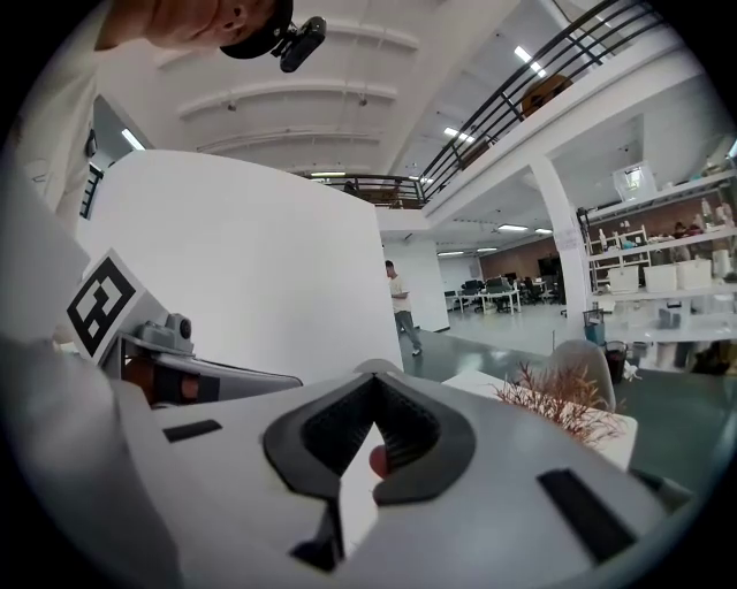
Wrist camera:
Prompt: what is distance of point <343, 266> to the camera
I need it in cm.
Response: 137.8 cm or so.

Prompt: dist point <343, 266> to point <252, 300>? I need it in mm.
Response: It comes to 729 mm.

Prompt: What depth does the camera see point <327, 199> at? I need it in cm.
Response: Somewhere near 142.2 cm.

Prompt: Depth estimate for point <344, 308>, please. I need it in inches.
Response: Point <344, 308> sits about 52.5 in away.

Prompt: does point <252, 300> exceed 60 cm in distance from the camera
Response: Yes.

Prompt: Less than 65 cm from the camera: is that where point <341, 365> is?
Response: No.

